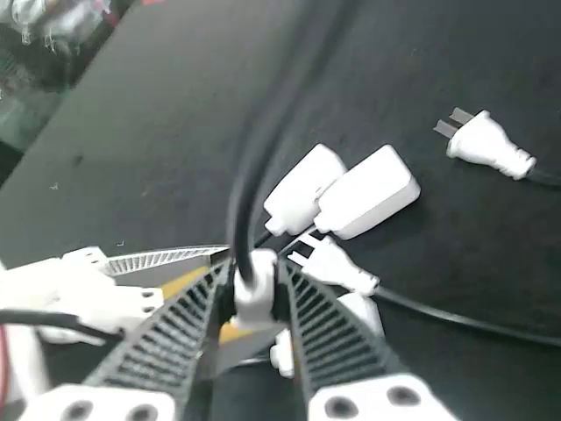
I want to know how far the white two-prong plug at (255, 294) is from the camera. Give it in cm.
Approx. 11.8 cm.
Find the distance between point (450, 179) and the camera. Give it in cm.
Approx. 20.6 cm.
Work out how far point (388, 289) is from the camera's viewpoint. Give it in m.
Approx. 0.197 m.
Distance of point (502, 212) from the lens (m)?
Approx. 0.186 m.
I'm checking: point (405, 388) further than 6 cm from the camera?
Yes.
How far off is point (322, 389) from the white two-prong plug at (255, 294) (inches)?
Approx. 1.8 in.
